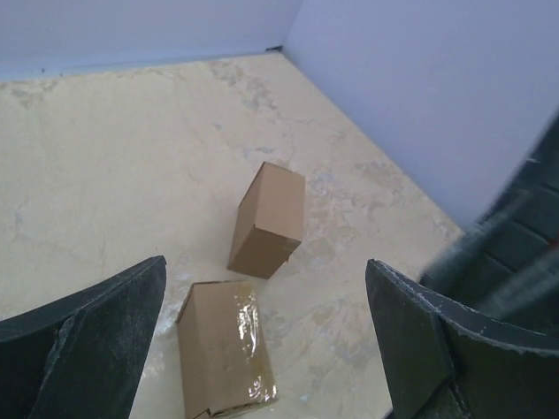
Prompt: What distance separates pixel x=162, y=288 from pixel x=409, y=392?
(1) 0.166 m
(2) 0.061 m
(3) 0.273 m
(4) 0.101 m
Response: (4) 0.101 m

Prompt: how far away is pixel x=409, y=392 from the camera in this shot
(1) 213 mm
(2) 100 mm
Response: (2) 100 mm

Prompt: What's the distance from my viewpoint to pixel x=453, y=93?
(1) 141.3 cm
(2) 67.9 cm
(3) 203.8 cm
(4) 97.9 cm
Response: (2) 67.9 cm

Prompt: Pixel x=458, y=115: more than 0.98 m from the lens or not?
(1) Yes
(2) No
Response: (2) No

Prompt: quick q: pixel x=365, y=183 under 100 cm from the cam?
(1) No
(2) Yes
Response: (2) Yes

